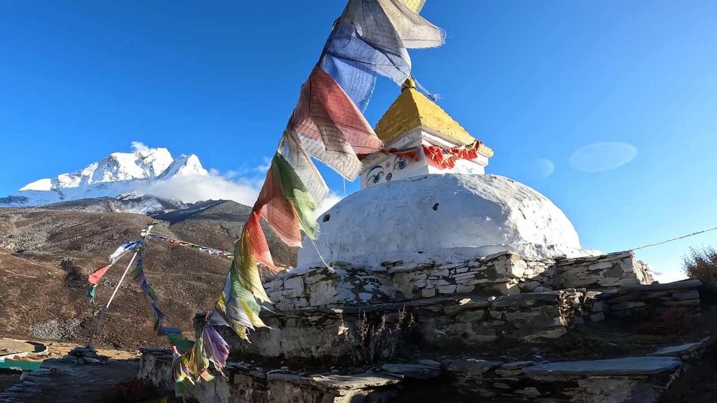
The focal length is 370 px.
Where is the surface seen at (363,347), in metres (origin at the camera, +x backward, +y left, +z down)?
(-4.40, -0.06, 1.74)

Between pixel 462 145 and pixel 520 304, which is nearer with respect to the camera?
pixel 520 304

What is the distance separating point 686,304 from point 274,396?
5.18 meters

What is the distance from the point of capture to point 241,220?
48.2 m

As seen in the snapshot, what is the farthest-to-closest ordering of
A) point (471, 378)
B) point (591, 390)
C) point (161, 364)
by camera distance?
point (161, 364)
point (471, 378)
point (591, 390)

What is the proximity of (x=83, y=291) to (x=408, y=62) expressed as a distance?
24.7 metres

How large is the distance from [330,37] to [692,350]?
4.37 m

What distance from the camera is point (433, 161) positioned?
28.7 ft

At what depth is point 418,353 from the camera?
4.60m

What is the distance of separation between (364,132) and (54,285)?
84.8ft

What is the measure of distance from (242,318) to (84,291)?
23006 millimetres

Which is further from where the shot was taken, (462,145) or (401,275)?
(462,145)

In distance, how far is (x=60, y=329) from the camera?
53.9ft

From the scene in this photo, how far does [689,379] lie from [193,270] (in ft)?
96.0

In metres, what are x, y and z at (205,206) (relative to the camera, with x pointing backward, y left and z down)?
(-61.75, 25.55, 0.80)

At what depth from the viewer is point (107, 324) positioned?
17109mm

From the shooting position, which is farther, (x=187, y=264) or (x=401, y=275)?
(x=187, y=264)

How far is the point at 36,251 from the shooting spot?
30391 millimetres

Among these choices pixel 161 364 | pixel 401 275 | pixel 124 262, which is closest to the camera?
pixel 401 275

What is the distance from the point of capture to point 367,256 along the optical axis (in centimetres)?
633

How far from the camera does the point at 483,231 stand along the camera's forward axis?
6.05 metres

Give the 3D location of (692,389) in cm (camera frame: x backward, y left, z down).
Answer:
(-321, -291, 164)

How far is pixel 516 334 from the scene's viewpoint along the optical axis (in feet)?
14.3
